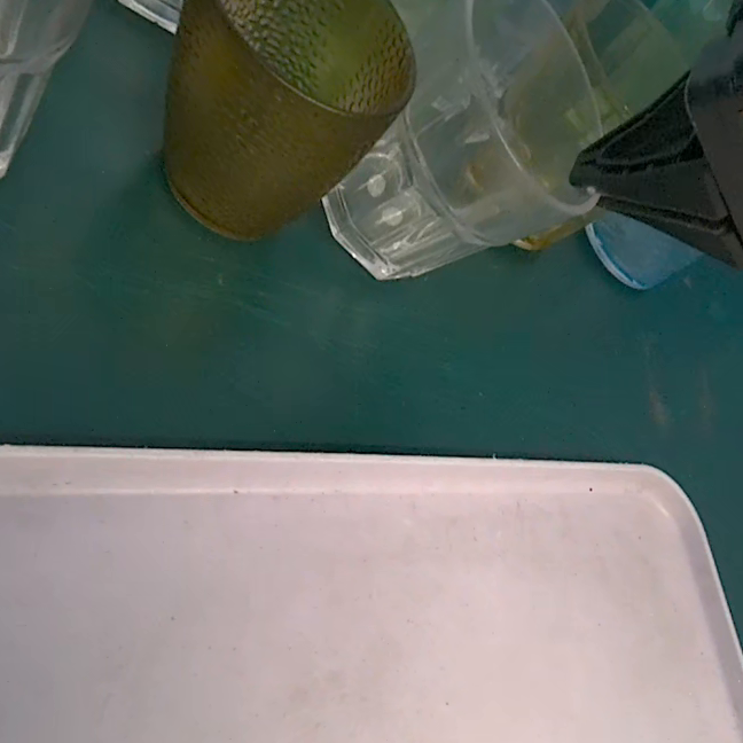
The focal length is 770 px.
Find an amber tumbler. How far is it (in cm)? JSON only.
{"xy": [284, 116], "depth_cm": 23.0}
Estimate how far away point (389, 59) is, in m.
0.250
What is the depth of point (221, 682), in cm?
22.9
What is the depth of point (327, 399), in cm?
29.1
